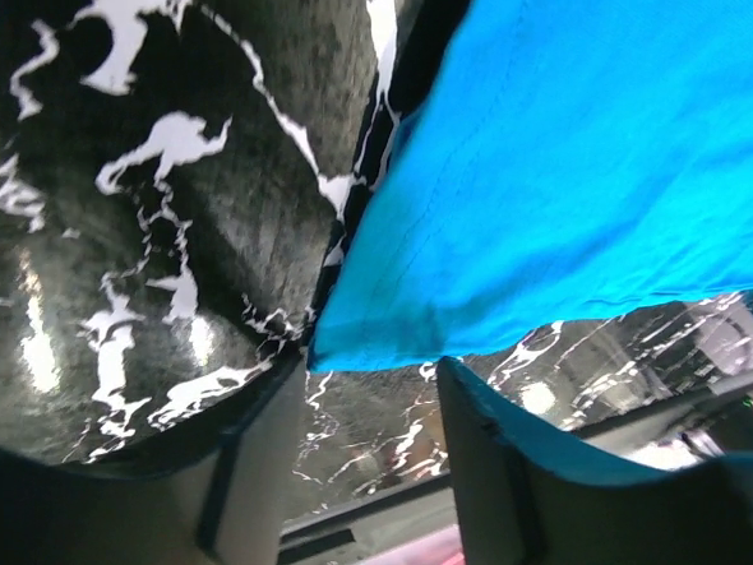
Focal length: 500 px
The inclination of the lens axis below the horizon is 35 deg.
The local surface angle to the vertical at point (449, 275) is 86 deg.
